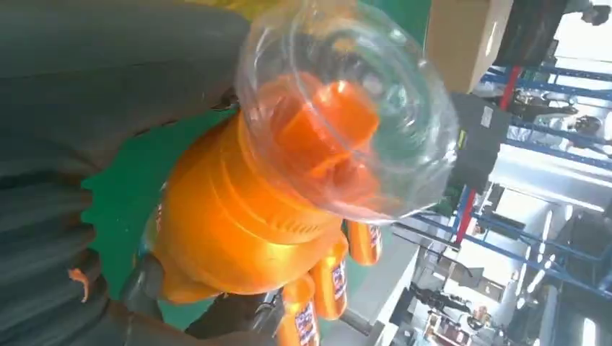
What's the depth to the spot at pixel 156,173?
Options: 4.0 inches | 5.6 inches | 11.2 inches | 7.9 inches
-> 11.2 inches
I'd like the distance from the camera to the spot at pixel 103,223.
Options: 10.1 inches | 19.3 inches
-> 10.1 inches
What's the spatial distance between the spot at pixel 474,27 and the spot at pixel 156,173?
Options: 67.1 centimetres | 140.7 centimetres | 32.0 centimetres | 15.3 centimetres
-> 67.1 centimetres
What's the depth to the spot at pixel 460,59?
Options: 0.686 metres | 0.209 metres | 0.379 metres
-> 0.686 metres
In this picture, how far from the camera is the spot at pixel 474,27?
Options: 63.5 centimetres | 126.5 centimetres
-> 63.5 centimetres
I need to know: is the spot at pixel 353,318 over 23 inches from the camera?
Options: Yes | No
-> Yes
